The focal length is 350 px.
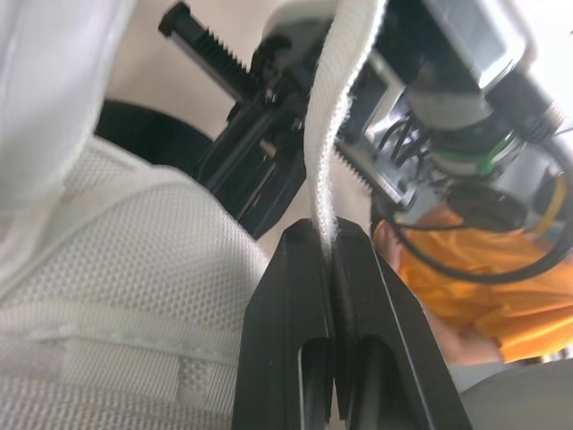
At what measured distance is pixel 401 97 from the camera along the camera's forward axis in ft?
0.42

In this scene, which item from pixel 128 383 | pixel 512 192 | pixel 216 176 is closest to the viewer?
pixel 128 383

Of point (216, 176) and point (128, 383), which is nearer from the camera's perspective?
point (128, 383)

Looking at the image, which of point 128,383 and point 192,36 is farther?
point 192,36

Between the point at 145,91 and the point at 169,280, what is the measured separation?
0.400 ft

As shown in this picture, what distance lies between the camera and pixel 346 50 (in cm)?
6.8

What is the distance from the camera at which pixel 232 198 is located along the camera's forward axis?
4.90 inches

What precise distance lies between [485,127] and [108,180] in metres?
0.20

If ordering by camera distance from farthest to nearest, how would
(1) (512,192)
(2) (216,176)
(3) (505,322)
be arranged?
(3) (505,322)
(1) (512,192)
(2) (216,176)

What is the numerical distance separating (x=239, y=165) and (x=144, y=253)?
2.24 inches

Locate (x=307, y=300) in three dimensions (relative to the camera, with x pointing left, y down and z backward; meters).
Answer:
(-0.004, 0.015, -0.061)

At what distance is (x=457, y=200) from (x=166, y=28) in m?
0.23

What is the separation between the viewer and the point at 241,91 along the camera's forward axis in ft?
0.47

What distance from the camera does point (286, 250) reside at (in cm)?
7.4

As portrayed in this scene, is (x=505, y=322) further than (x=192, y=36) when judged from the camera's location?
Yes

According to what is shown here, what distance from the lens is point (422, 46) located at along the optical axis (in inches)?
3.30

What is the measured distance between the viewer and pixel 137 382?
67mm

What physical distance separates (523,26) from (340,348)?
3.18 inches

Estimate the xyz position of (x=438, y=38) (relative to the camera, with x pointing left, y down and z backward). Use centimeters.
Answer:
(-3.4, -3.9, -7.9)

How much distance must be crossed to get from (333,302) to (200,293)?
0.03 meters

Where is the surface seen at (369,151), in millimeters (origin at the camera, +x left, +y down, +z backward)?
(-29, -22, -125)

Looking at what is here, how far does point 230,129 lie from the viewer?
0.426 ft

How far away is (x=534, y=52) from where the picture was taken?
0.08 meters
